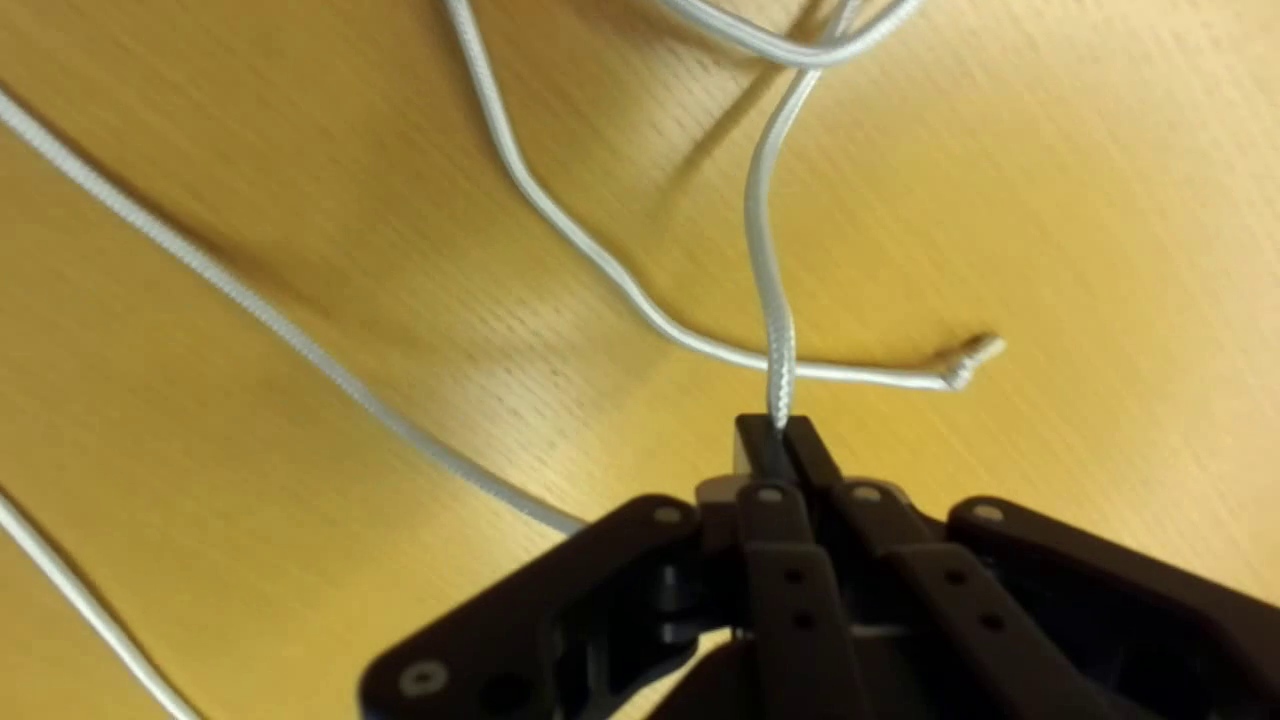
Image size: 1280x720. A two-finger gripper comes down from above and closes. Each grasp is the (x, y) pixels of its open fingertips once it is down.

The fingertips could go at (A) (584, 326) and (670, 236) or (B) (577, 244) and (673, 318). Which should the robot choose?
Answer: A

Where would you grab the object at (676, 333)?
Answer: [[611, 325], [672, 271]]

